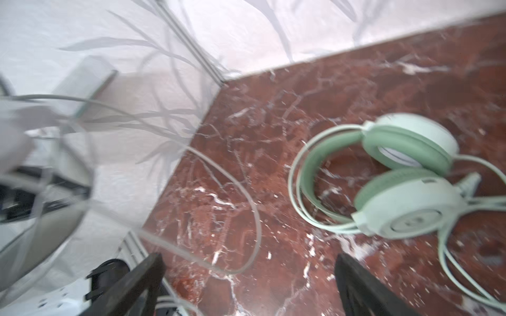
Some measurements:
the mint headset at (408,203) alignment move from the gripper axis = Right 17.9 centimeters and down 4.0 centimeters.
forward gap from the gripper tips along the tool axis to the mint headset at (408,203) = 9.0 centimeters.
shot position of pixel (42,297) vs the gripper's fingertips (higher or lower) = Lower.
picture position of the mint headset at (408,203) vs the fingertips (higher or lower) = Higher.
